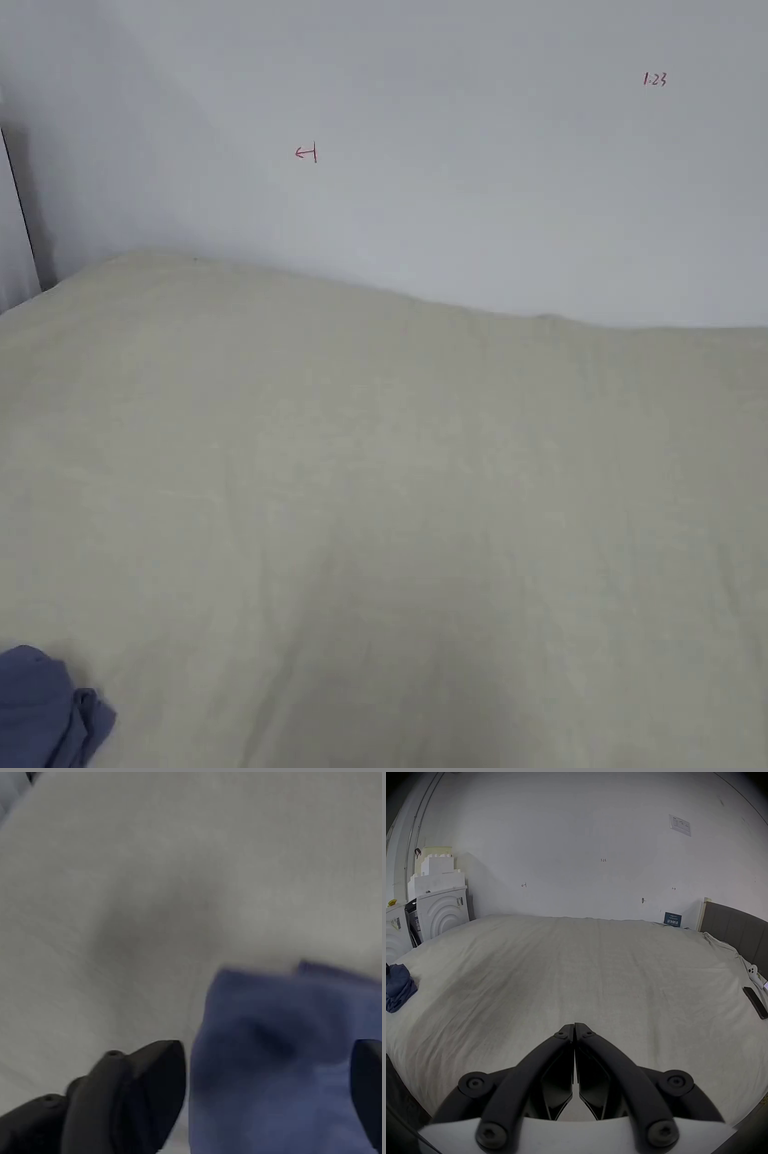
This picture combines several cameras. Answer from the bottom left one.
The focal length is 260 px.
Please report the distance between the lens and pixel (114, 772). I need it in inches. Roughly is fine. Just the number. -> 10
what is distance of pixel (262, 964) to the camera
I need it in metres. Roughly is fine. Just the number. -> 0.18
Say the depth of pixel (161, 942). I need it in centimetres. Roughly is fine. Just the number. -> 19
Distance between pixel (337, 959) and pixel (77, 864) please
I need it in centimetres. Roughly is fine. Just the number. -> 24
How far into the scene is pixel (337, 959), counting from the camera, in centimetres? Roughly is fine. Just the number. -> 18
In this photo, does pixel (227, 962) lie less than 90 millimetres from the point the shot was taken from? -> No.
